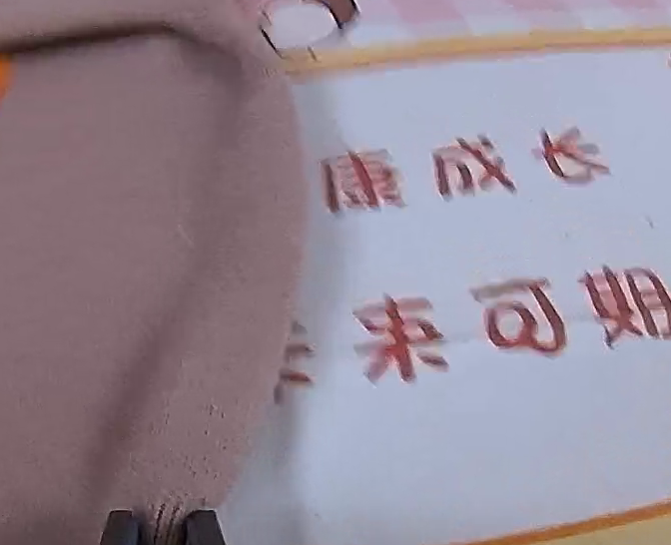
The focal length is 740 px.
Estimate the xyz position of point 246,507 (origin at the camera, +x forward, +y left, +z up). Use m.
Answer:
(0.171, 0.020, -0.056)

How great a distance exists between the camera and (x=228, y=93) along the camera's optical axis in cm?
26.3

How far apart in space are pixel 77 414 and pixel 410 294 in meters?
0.098

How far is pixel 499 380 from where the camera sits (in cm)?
19.6

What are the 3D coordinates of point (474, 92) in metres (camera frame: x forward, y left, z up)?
(0.275, -0.055, 0.068)

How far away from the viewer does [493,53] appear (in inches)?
11.48

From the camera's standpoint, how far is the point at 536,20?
1.012 feet

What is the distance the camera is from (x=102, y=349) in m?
0.197

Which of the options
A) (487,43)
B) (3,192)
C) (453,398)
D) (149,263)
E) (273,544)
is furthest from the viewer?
(487,43)

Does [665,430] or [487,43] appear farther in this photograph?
[487,43]

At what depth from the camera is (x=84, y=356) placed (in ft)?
0.641

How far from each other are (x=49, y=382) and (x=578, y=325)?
0.149 m

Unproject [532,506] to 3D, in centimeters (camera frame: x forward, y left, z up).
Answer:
(17.2, -5.0, -5.5)

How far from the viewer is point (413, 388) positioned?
7.66 inches

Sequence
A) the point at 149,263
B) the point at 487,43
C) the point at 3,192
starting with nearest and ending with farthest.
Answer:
the point at 149,263
the point at 3,192
the point at 487,43

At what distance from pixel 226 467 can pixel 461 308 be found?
8.6 centimetres

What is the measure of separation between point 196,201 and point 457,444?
0.110 m

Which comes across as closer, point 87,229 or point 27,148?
point 87,229

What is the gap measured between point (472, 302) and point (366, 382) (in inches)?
1.59

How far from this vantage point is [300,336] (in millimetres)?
207

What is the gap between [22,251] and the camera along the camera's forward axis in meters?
0.224

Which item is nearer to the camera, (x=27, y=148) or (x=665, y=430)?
(x=665, y=430)

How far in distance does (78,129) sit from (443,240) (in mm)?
138
